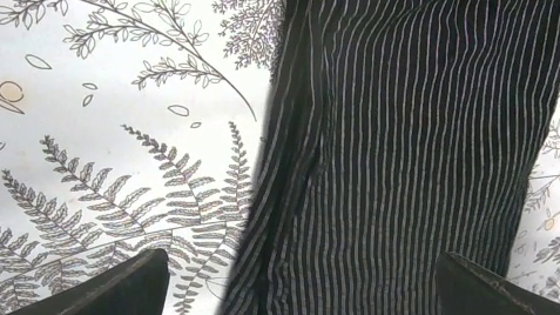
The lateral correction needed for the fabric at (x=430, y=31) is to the right.
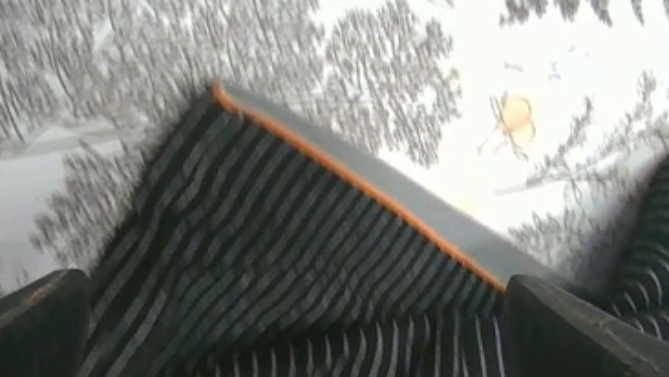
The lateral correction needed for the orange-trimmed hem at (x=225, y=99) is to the left.
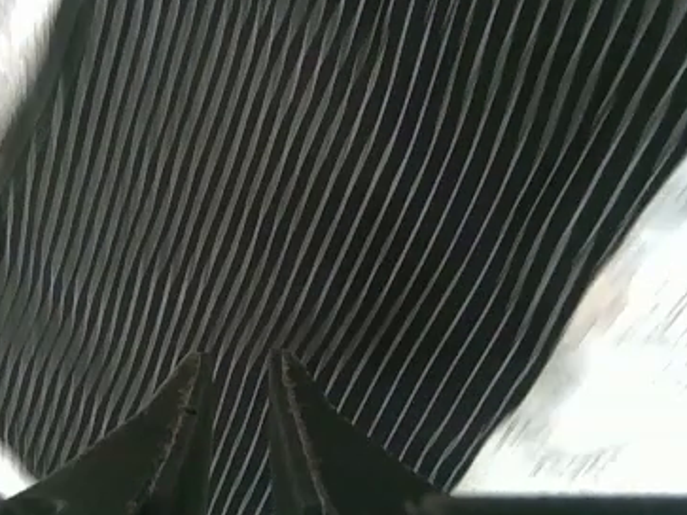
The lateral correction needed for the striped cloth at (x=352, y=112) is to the right.
